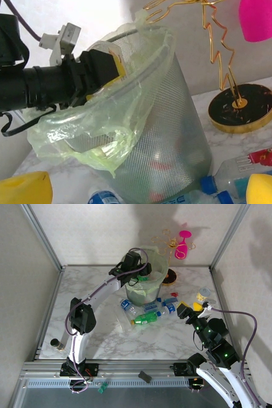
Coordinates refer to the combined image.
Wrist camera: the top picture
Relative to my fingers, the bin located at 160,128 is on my right.
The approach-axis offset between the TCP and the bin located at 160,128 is 22.7 centimeters.
